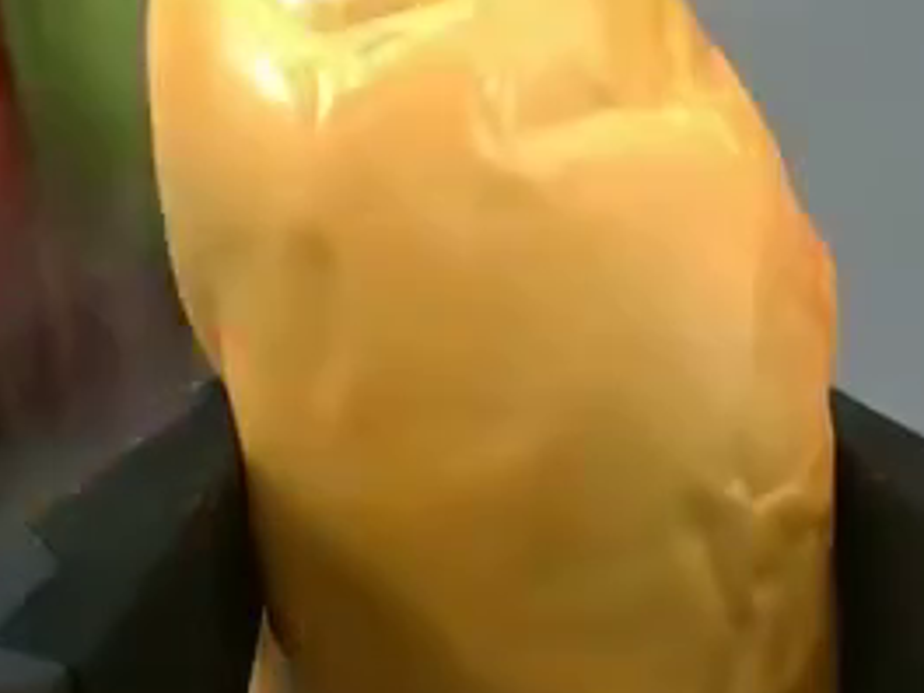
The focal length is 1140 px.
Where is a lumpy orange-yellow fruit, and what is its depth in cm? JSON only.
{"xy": [505, 281], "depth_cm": 7.7}
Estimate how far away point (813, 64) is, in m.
0.297
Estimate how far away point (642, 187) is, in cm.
7.9
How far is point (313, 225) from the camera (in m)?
0.080
